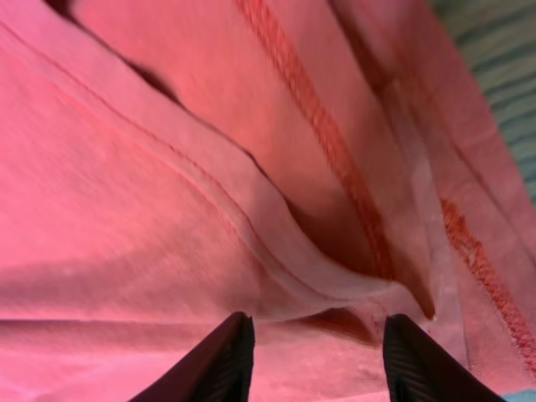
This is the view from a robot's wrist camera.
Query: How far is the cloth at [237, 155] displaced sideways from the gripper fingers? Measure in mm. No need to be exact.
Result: 23mm to the left
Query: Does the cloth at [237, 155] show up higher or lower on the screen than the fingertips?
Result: Higher
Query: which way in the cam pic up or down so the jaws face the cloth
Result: Up
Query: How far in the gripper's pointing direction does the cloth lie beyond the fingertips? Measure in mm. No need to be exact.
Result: 29mm
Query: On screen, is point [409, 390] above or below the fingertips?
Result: Below
